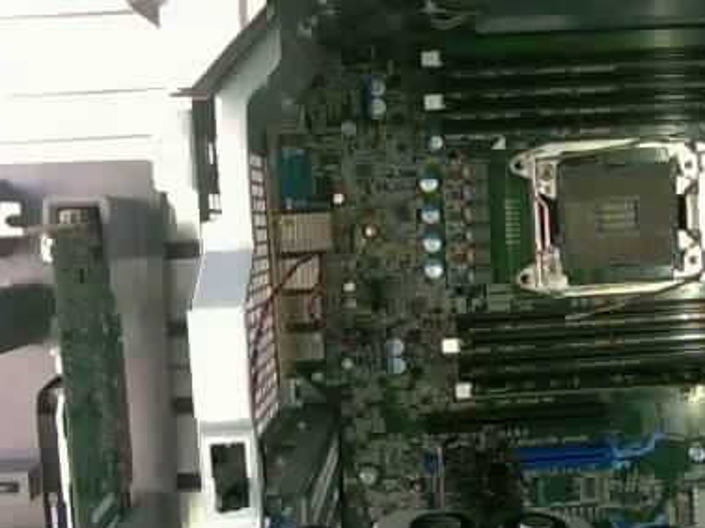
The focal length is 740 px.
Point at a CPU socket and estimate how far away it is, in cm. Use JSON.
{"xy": [625, 221], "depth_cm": 35.9}
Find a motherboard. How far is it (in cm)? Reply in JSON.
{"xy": [584, 265], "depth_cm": 36.0}
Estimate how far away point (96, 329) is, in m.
0.320
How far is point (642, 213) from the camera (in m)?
0.359
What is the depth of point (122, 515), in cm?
34.0
